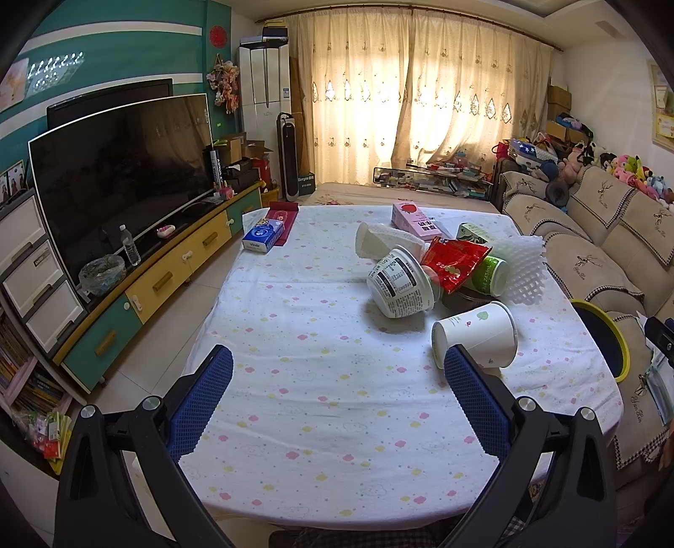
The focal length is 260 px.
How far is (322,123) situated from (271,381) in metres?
2.977

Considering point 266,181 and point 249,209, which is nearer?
point 249,209

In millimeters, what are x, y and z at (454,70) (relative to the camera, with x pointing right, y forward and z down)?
(1272, 1864, -2193)

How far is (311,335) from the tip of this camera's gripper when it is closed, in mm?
185

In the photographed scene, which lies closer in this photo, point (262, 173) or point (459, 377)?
point (459, 377)

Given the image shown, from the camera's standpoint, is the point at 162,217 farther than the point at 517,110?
No

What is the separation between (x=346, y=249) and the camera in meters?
0.465

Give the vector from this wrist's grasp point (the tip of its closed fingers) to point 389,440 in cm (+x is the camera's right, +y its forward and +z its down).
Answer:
(5.1, 7.2, 11.5)

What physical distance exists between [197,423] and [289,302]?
0.286 metres

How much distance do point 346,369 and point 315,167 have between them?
116.98 inches

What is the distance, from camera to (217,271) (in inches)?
64.89

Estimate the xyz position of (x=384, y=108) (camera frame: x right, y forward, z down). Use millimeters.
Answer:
(550, 2373, -1847)

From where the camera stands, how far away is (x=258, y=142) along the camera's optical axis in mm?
2140

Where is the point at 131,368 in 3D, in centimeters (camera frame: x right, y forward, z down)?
(-107.2, 99.4, 47.6)

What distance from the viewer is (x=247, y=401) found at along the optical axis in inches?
9.26

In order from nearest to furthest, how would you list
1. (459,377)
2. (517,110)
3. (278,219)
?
(459,377)
(278,219)
(517,110)

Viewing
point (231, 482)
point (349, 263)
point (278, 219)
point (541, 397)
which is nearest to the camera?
point (231, 482)

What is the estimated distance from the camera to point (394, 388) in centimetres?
24.7

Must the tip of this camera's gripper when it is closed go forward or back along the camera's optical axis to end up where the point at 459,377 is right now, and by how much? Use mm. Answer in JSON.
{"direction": "back", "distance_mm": 38}

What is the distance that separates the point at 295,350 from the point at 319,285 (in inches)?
4.78

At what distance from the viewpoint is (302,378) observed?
10.27 inches

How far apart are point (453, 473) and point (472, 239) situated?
339mm

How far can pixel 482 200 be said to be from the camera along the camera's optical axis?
224.0 cm

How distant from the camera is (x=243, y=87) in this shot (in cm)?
191.0

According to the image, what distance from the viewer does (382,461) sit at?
0.186 metres

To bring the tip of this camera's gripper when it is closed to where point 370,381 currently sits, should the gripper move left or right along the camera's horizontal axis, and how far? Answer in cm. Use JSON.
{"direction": "right", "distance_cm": 3.8}

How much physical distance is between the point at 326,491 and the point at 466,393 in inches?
6.59
